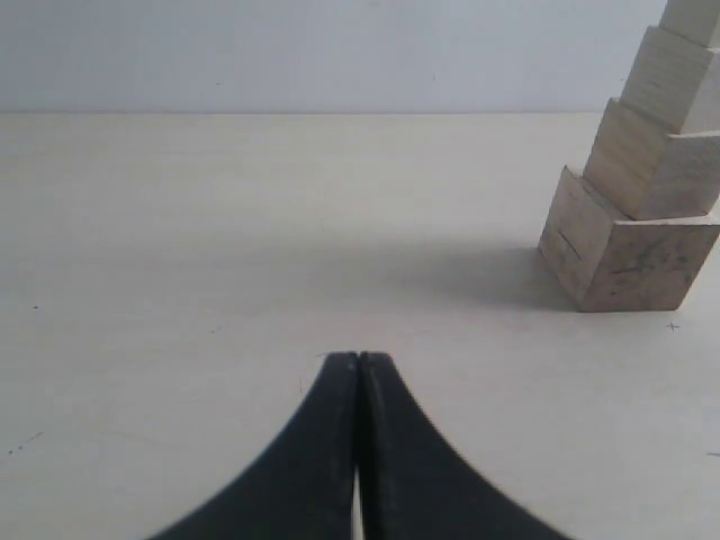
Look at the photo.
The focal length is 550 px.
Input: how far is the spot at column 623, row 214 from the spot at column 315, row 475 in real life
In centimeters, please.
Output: ~35.9 cm
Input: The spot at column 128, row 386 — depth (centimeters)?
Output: ~32.8 cm
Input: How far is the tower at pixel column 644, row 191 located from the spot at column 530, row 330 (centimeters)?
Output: ~11.6 cm
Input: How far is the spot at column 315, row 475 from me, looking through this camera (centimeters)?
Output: ~7.2 cm
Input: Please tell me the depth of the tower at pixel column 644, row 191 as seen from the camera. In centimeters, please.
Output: ~35.6 cm
